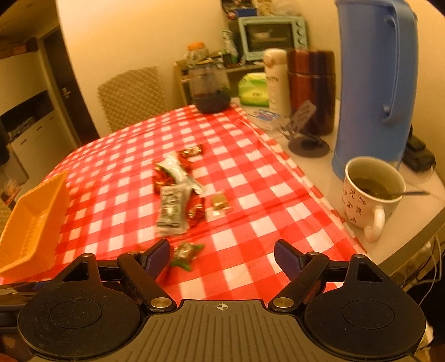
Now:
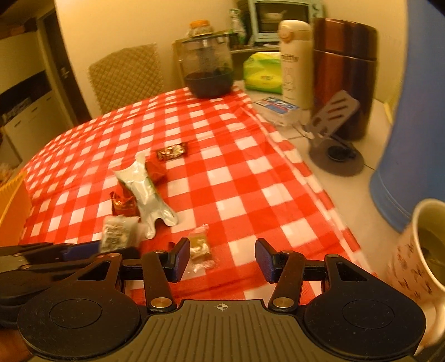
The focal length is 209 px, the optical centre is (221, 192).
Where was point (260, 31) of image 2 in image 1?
[250, 50]
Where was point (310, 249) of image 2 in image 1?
[289, 197]
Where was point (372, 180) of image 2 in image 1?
[333, 159]
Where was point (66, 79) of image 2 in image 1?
[67, 99]
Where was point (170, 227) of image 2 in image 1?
[199, 194]
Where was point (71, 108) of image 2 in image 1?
[73, 127]
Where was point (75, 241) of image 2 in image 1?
[123, 214]
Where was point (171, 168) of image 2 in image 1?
[193, 161]
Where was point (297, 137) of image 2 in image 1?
[280, 137]
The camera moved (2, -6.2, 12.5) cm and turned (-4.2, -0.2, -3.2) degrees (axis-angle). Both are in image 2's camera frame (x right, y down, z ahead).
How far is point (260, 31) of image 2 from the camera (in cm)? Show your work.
Match in image 1: (250, 50)
Lens distortion: too large to triangulate
Depth ≈ 85.9 cm
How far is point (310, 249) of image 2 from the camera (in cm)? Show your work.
Match in image 1: (289, 197)
Lens distortion: too large to triangulate
Depth ≈ 17.9 cm
